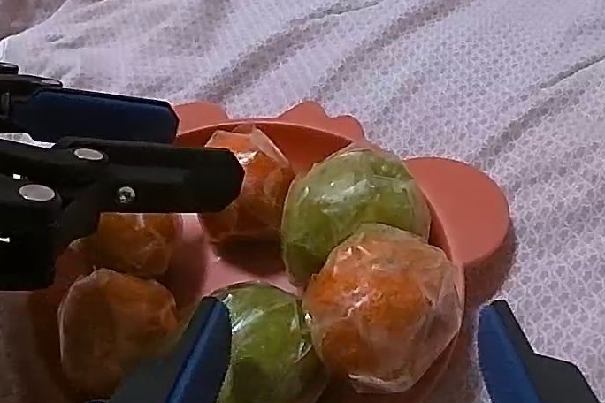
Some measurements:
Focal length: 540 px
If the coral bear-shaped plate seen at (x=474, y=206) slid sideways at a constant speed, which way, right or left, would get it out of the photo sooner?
right

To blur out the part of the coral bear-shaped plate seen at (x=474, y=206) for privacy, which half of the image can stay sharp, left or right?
left

